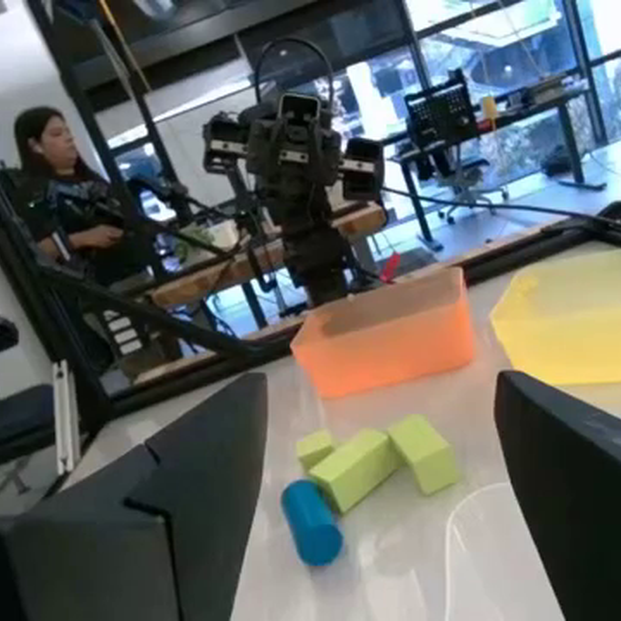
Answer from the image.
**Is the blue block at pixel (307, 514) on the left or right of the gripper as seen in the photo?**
left

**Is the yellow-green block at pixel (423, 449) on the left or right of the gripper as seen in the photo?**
right

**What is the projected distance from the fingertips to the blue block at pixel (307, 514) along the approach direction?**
~20.6 cm

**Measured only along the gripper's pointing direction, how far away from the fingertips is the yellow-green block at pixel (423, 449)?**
~24.2 cm

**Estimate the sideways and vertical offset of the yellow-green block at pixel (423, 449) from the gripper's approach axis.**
4.7 cm right; 17.8 cm down

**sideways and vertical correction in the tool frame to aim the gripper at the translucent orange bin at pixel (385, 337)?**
3.1 cm right; 16.4 cm down

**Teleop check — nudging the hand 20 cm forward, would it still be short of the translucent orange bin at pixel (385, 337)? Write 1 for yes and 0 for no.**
1

